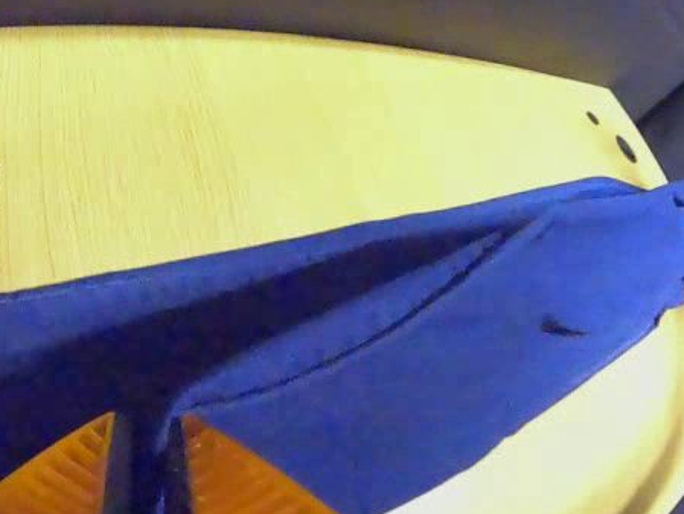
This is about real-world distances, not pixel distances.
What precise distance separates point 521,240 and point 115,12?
35.6cm

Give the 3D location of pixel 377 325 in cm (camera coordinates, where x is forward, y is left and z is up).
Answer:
(28.5, -2.2, -4.5)

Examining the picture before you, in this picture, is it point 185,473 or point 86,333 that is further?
point 86,333

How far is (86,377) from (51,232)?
8.8 cm

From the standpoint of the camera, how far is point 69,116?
24.3cm

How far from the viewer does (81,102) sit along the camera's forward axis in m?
0.250

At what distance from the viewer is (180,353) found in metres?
0.225

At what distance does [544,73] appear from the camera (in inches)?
23.86

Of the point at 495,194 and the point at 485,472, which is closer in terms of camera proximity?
the point at 485,472

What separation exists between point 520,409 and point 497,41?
1.232 ft

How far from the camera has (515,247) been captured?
0.372 metres

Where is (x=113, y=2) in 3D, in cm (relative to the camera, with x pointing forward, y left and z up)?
(24.1, 13.1, 18.2)

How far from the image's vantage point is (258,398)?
0.231 meters

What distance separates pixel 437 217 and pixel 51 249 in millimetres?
259

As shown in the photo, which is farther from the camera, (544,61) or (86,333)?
(544,61)

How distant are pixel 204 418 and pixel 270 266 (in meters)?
0.101

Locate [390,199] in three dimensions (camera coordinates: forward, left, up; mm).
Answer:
(348, -36, 45)

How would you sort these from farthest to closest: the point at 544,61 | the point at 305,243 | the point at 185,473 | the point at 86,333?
the point at 544,61 > the point at 305,243 > the point at 86,333 > the point at 185,473

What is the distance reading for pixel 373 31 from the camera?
1.236ft

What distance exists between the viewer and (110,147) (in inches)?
9.90

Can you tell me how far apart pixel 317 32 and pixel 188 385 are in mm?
313

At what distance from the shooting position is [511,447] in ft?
1.028

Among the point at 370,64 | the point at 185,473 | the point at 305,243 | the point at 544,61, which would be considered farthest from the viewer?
the point at 544,61
